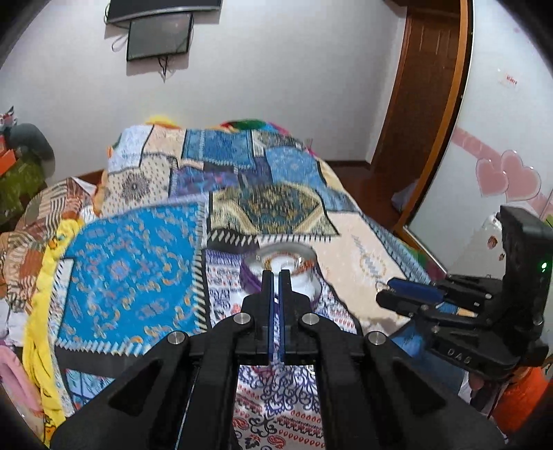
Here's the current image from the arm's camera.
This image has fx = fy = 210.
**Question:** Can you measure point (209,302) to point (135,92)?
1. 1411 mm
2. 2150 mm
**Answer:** 1

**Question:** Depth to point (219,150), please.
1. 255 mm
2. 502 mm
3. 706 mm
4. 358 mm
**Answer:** 3

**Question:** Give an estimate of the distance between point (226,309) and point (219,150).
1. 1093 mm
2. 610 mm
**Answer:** 2

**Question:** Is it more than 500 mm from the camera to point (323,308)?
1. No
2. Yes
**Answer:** 1

